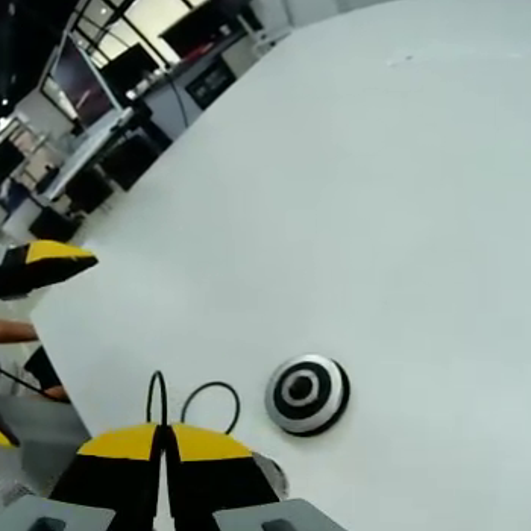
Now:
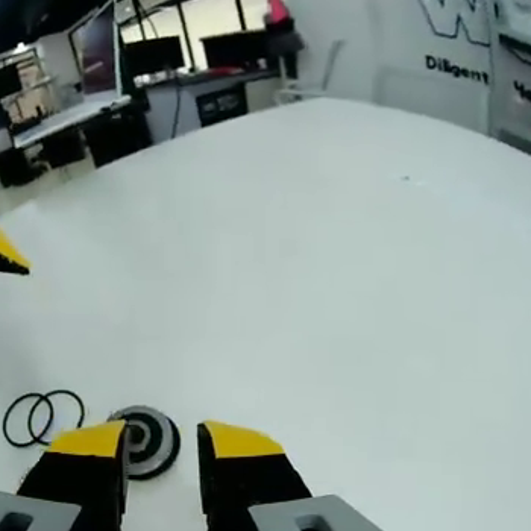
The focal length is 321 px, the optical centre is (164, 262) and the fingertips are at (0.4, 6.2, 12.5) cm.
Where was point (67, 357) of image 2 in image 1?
[193, 353]
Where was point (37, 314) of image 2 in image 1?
[141, 329]
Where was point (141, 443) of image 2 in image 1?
[313, 394]
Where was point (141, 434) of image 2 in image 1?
[309, 387]
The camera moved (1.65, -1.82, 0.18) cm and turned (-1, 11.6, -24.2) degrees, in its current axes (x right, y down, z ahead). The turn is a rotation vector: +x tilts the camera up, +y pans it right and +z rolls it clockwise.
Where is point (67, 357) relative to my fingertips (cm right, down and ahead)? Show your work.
Same point in image 1: (193, 353)
Lens distortion: too large to triangulate
Depth ≈ 23.4 cm
Right of the camera ≈ -7.6 cm
Down from the camera ≈ 7.4 cm
From the fingertips = (right, down, depth) - fingertips = (-7.6, 7.4, 23.4) - (0.4, 6.2, 12.5) = (-8.0, 1.2, 10.9) cm
If I closed now, would that point be between the fingertips? no
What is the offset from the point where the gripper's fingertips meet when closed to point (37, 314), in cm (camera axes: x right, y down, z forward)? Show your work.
Same point in image 1: (141, 329)
Lens distortion: too large to triangulate
Depth ≈ 28.4 cm
Right of the camera ≈ -12.1 cm
Down from the camera ≈ 5.0 cm
From the fingertips = (right, down, depth) - fingertips = (-12.1, 5.0, 28.4) - (0.4, 6.2, 12.5) = (-12.5, -1.2, 15.9) cm
If I closed now, would that point be between the fingertips? no
